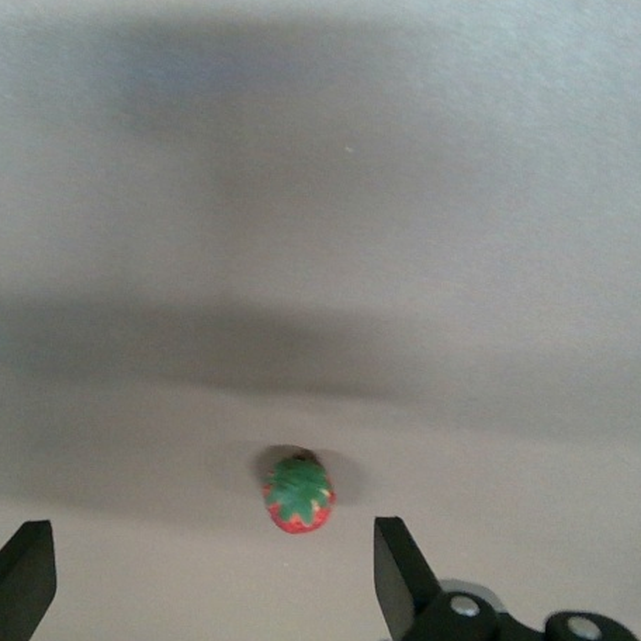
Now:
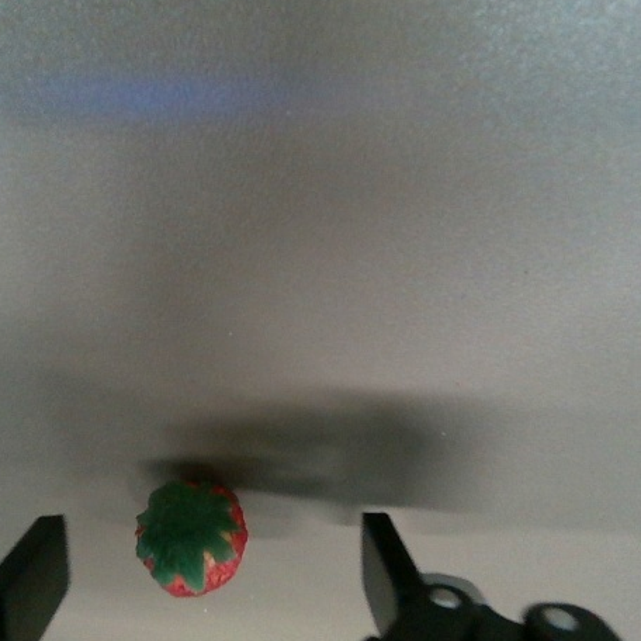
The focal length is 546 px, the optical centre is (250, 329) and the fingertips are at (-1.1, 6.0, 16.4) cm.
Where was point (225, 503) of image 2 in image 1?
[322, 472]
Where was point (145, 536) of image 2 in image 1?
[275, 487]
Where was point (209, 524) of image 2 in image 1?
[314, 484]
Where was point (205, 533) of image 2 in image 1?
[312, 489]
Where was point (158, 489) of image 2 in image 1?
[280, 460]
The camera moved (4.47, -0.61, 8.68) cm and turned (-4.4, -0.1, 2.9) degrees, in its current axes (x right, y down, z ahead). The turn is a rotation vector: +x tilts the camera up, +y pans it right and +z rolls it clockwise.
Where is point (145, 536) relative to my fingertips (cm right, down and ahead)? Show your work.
Same point in image 1: (275, 487)
Lens distortion: small
With the camera's turn undone = (275, 487) rotated by (4.4, 0.1, -2.9) degrees = (282, 441)
Shift in x = 282 − 145 = 137 px
Pixels from centre = 282 − 250 = 32 px
Depth = (focal length × move right − pixels from centre × move ahead) ÷ shift = (546 × 4.47 − 32 × 8.68) ÷ 137 = (2440.62 − 277.76) ÷ 137 = 2162.86 ÷ 137 = 15.8 cm
Right of the camera = (x − centre x) × depth ÷ focal length = (145 − 250) × 15.8 ÷ 546 = -3.0 cm
Down from the camera = (y − centre y) × depth ÷ focal length = (536 − 329) × 15.8 ÷ 546 = 6.0 cm
From the fingertips = (right, down, depth) − fingertips = (-3.0, 6.0, 15.8) − (-1.1, 6.0, 16.4) = (-1.9, 0.0, -0.6) cm
Between the fingers? yes
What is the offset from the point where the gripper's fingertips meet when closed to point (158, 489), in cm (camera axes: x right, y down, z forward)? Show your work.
Same point in image 1: (280, 460)
Lens distortion: small
With the camera's turn undone = (280, 460) rotated by (4.4, 0.1, -2.9) degrees = (286, 415)
Shift in x = 286 − 158 = 128 px
Pixels from centre = 286 − 250 = 36 px
Depth = (focal length × move right − pixels from centre × move ahead) ÷ shift = (546 × 4.47 − 36 × 8.68) ÷ 128 = (2440.62 − 312.48) ÷ 128 = 2128.14 ÷ 128 = 16.6 cm
Right of the camera = (x − centre x) × depth ÷ focal length = (158 − 250) × 16.6 ÷ 546 = -2.8 cm
Down from the camera = (y − centre y) × depth ÷ focal length = (489 − 329) × 16.6 ÷ 546 = 4.9 cm
From the fingertips = (right, down, depth) − fingertips = (-2.8, 4.9, 16.6) − (-1.1, 6.0, 16.4) = (-1.7, -1.1, 0.2) cm
Between the fingers? maybe
